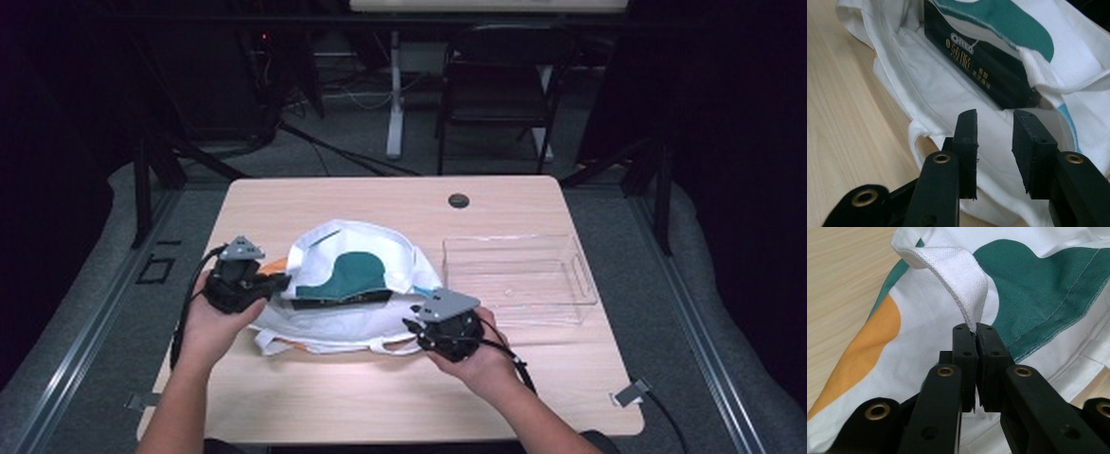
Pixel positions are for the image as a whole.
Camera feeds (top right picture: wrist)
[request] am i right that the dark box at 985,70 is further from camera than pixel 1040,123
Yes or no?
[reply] yes
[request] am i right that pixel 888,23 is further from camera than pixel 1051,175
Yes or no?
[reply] yes
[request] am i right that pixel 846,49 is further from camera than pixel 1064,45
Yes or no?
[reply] yes
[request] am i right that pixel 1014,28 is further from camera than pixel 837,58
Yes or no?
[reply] no
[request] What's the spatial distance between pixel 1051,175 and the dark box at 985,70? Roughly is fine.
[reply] about 180 millimetres
